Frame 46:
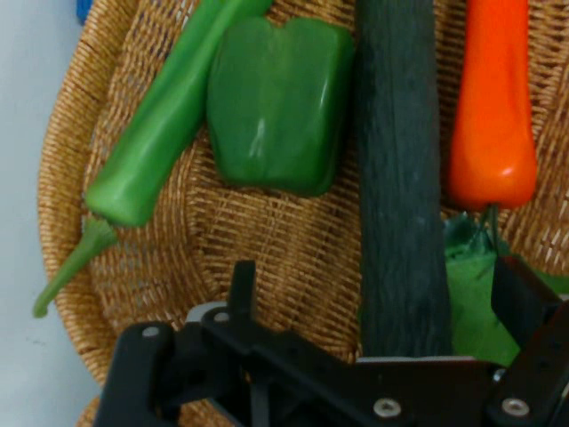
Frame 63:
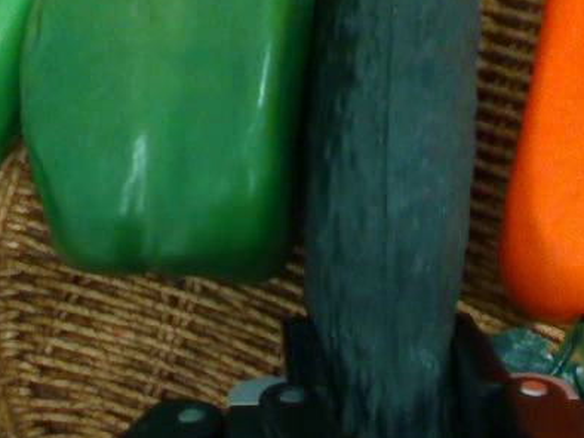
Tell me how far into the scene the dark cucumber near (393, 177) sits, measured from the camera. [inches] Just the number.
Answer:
6.9
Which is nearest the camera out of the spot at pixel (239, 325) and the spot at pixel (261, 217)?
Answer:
spot at pixel (261, 217)
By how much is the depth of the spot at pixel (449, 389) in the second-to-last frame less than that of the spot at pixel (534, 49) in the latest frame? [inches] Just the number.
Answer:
5.2
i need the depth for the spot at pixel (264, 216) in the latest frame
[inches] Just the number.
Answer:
7.6
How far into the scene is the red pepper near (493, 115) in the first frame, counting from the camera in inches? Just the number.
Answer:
9.4
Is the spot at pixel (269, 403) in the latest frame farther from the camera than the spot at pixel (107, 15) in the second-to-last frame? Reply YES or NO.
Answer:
NO.
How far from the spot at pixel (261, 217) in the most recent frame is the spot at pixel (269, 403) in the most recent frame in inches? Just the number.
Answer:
2.3
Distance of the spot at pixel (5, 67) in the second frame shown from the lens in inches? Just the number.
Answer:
8.3
